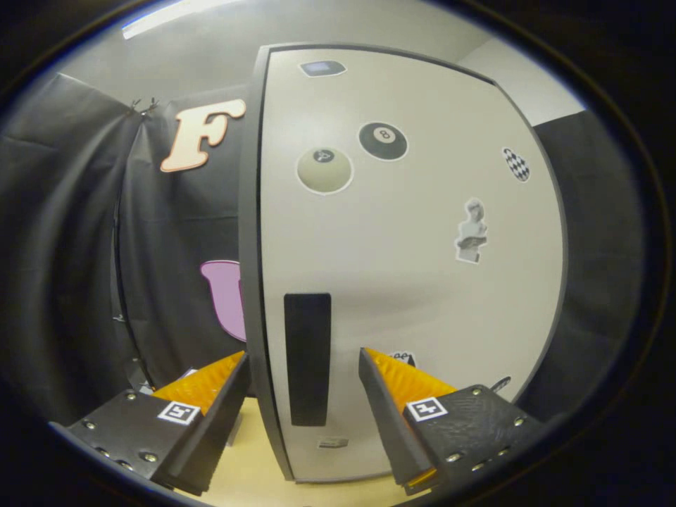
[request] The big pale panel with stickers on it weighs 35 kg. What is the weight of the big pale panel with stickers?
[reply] It weighs 35 kg.
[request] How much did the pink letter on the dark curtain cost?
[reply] Can't tell from the photo.
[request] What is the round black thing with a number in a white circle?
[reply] It's a sticker of an eight ball.
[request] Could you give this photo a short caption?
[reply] Gripper facing a sticker-covered white door
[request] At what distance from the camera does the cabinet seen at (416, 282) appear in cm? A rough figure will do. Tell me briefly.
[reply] The range from the camera to the cabinet seen at (416, 282) is 17cm.
